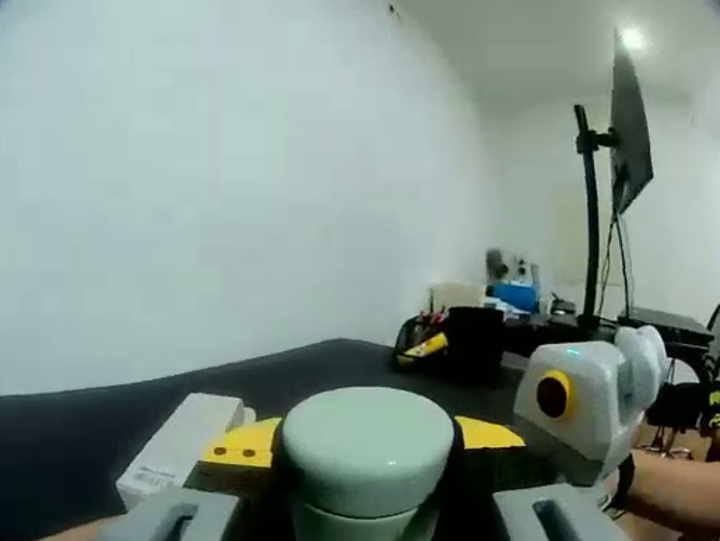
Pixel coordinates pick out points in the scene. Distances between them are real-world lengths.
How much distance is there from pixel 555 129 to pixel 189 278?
256.0 cm

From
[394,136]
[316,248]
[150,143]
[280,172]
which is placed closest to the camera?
[150,143]

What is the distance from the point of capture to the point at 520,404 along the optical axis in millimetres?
143

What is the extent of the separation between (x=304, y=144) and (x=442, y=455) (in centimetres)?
81.0

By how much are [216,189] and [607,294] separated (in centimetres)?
241.7

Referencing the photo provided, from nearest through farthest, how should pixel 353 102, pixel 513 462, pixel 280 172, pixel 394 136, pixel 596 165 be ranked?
pixel 513 462 → pixel 280 172 → pixel 353 102 → pixel 394 136 → pixel 596 165

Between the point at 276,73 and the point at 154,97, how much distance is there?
1.167ft

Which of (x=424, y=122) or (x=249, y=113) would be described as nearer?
(x=249, y=113)

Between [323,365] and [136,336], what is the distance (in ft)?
1.315

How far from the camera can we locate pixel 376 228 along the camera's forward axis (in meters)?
1.006

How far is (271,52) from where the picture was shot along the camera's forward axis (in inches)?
25.14

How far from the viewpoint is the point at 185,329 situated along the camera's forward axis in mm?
519

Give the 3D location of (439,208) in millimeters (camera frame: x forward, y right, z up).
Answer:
(1378, 384, 301)

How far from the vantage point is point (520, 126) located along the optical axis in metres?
1.969

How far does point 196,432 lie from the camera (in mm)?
212

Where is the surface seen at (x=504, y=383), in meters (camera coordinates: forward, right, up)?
(0.489, 0.277, -0.213)

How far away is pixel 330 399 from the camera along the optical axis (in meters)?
0.105

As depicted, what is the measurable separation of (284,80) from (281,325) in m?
0.671

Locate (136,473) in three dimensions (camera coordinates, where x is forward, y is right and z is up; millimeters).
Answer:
(133, -169, -147)

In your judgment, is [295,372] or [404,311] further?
[404,311]

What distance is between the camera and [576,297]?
1.789 metres

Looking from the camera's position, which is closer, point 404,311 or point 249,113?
point 249,113

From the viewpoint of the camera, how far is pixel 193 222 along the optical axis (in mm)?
532
